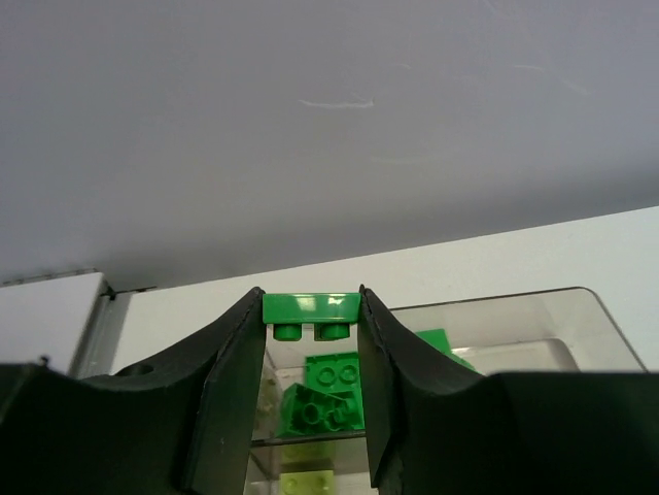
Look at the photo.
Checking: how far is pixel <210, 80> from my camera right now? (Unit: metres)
Around 0.299m.
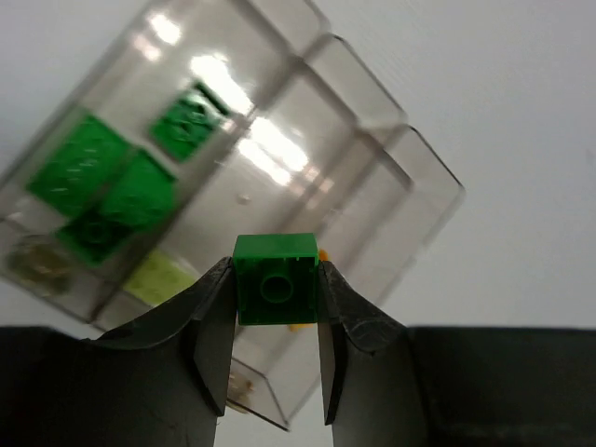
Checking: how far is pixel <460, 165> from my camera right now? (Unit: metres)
Around 0.348m.
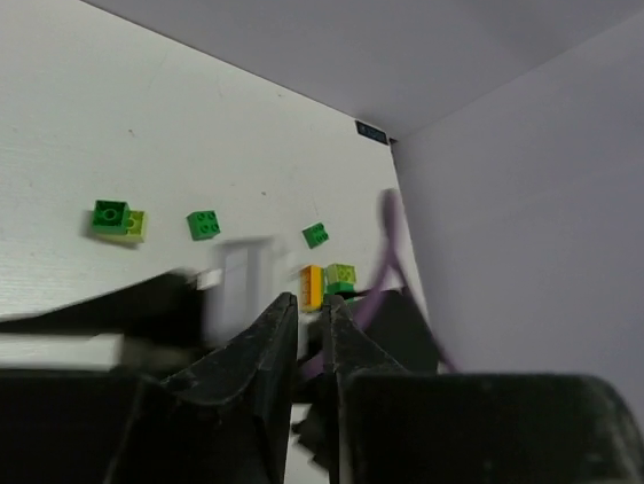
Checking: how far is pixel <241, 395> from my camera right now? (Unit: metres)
Around 0.067m.
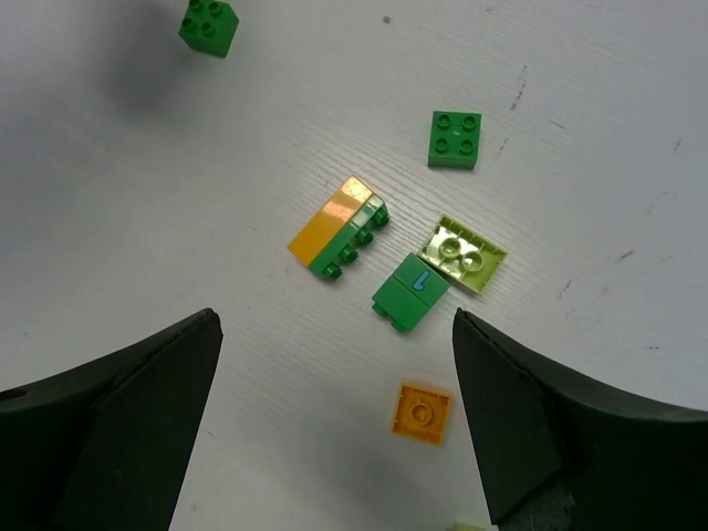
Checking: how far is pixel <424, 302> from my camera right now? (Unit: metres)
Around 0.264m.
